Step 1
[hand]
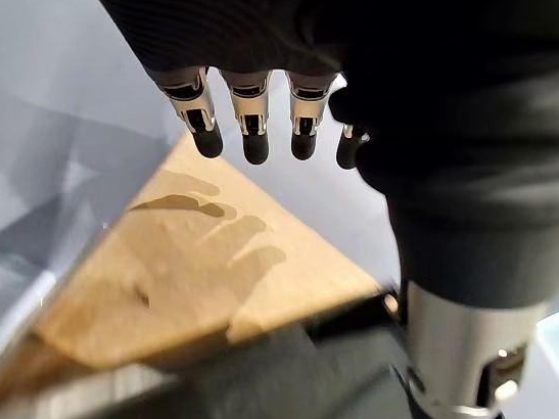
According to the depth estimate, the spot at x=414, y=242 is 6.5cm from the camera.
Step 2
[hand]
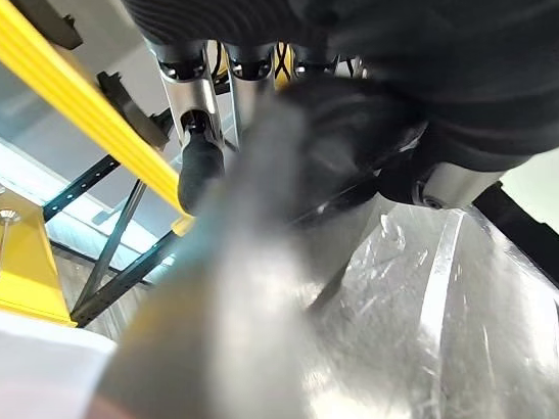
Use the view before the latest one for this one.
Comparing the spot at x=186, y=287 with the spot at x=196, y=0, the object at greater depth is the spot at x=186, y=287.
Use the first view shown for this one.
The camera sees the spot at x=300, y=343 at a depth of 16.5cm.
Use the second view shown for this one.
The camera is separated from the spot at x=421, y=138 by 8.8cm.
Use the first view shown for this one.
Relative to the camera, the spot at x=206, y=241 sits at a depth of 19.8cm.
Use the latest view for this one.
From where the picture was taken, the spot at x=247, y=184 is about 8.5cm away.
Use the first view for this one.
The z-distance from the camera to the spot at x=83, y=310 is 13.7cm.
